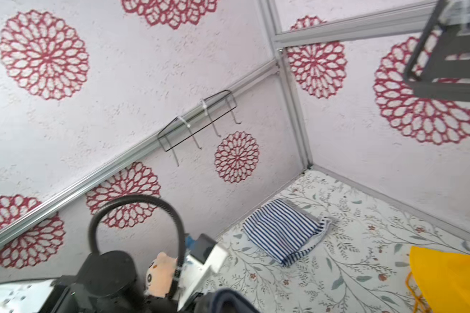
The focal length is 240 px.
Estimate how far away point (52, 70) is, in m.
0.543
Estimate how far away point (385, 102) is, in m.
0.535
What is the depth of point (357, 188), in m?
0.709
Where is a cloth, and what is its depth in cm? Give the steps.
Position in the image: (281, 227)
Opposite edges: (262, 206), (313, 247)
Apparent span = sqrt((313 - 262)^2 + (247 - 206)^2) = 65 px
True span: about 18.6 cm
Distance from the camera = focal length * true span / apparent span = 240 * 18.6 / 65 = 68.7 cm
